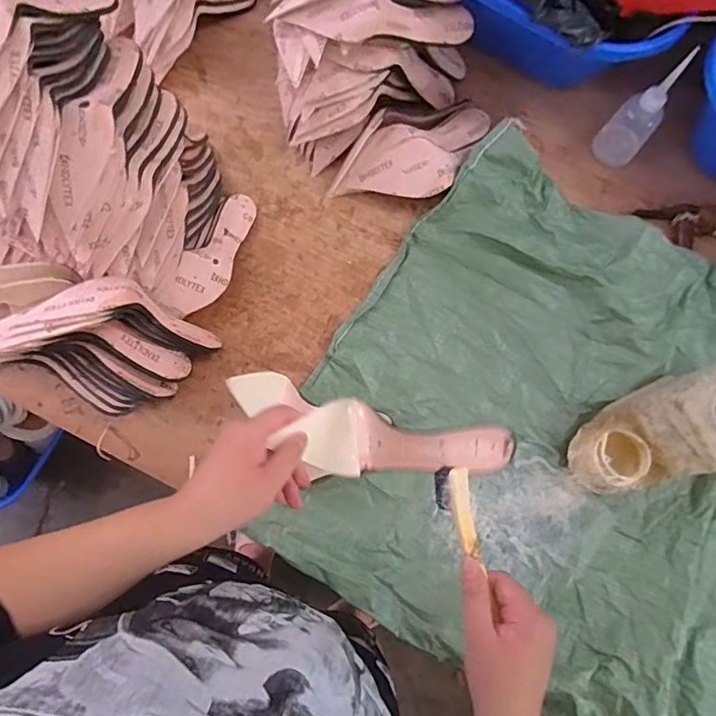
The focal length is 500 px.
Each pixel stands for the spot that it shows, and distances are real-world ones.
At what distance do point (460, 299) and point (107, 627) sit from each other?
0.571m

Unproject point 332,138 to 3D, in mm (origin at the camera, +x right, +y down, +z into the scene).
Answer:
(-38, -324, 751)

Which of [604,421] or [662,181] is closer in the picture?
[604,421]

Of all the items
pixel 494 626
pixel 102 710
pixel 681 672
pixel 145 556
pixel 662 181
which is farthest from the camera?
pixel 662 181

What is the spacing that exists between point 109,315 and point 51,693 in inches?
15.74

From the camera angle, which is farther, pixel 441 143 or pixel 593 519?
pixel 441 143

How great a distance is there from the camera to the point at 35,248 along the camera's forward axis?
2.071ft

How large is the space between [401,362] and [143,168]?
39.6 cm

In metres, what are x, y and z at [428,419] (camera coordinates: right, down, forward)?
(0.093, 0.082, 0.674)

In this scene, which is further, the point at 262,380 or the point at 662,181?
the point at 662,181

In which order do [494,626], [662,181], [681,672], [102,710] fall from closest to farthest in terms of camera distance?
[102,710] → [494,626] → [681,672] → [662,181]

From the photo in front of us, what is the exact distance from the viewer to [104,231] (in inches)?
22.59

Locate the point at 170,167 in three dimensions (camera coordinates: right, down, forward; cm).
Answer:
(-22.7, -22.9, 60.7)

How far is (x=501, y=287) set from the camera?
28.58 inches

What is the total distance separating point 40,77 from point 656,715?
3.034 ft

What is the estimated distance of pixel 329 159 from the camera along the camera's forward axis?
0.758m

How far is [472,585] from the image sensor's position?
41.8 centimetres

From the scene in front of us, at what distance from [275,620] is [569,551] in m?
0.411

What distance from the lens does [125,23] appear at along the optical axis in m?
0.750

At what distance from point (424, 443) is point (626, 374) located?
37.4cm

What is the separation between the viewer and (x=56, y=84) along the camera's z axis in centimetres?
50.9

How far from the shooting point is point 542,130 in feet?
2.636

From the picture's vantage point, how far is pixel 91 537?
0.367 m
